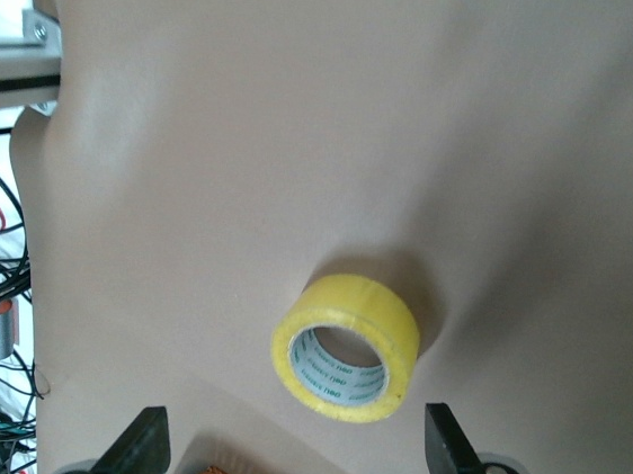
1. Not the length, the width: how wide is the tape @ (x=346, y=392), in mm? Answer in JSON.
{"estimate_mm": 102}
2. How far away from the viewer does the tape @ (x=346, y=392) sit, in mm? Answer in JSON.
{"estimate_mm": 355}
